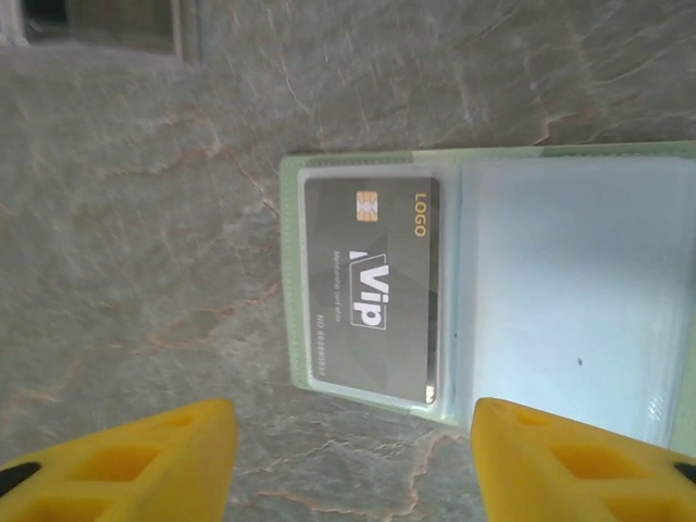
Question: Camera-to-pixel (203, 420) range in metres? Round it. Return JSON.
Answer: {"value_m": 0.08}

Question: Camera-to-card holder seen at (567, 293) range in metres? Round it. Return JSON.
Answer: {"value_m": 0.13}

Question: Camera-to-pixel (418, 166) range in metres? Round it. Return JSON.
Answer: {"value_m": 0.15}

Question: Camera-to-pixel (548, 455) range in metres? Round it. Return JSON.
Answer: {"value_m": 0.07}

Question: Camera-to-pixel (370, 116) range in metres? Round it. Return JSON.
Answer: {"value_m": 0.16}

